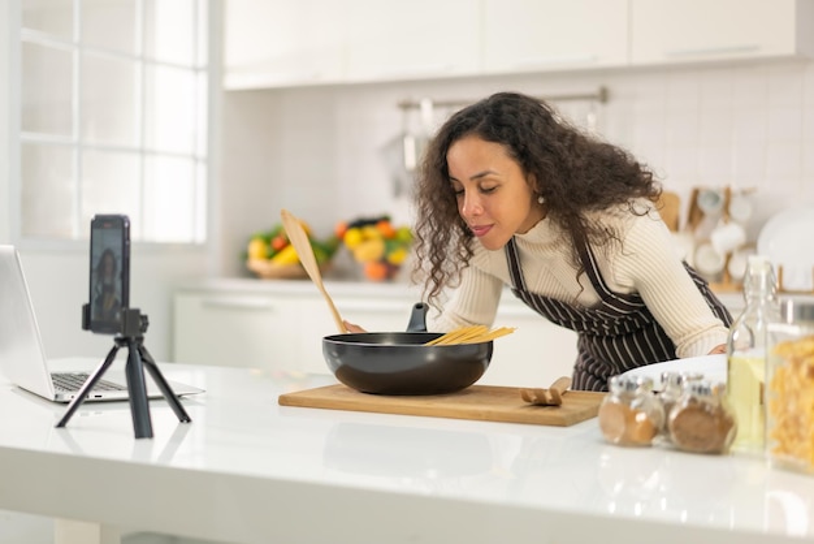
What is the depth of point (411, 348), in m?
1.595
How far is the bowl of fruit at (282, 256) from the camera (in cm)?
459.0
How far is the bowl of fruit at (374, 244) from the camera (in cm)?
446.1
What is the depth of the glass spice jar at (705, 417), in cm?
121.6
